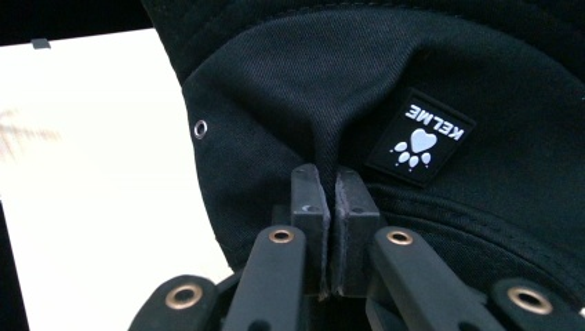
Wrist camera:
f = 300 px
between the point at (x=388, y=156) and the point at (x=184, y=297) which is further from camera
point at (x=388, y=156)
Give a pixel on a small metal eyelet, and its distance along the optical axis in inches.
(x=199, y=128), 5.3 inches
